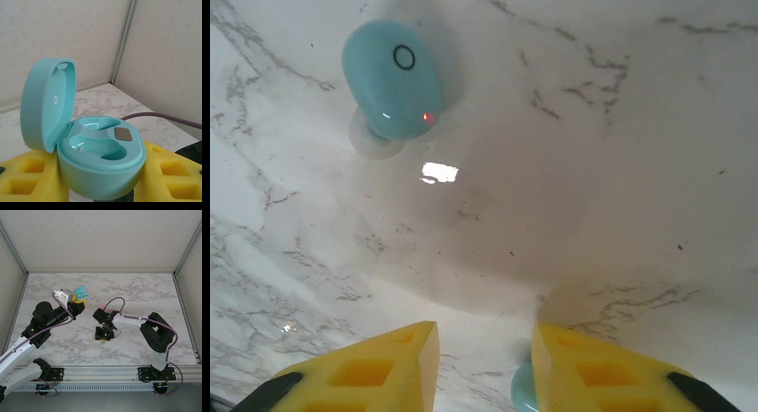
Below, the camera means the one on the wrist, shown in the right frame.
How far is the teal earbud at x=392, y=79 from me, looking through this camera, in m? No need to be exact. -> 0.06 meters.
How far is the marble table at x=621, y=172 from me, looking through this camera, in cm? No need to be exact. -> 7 centimeters.
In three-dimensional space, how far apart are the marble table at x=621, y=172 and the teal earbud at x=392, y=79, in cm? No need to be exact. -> 5 centimeters.
